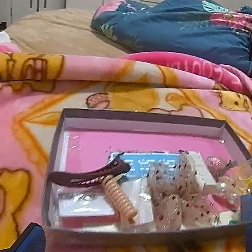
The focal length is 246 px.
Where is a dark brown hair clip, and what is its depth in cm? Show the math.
Location: (87, 175)
Opposite edges: (54, 183), (129, 164)
Size in pixels = sqrt((129 - 54)^2 + (183 - 164)^2) = 77 px
True size ≈ 9.8 cm
Distance from the camera = focal length * true size / size in pixels = 246 * 9.8 / 77 = 31.3 cm
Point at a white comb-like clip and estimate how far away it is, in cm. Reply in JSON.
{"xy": [197, 170], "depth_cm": 32.3}
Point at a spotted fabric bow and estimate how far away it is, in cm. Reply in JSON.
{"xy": [176, 192], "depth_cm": 30.9}
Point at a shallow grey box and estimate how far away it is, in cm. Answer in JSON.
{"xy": [139, 117], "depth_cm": 41.7}
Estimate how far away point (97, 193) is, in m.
0.294
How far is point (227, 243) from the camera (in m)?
0.287
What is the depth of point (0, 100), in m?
0.406
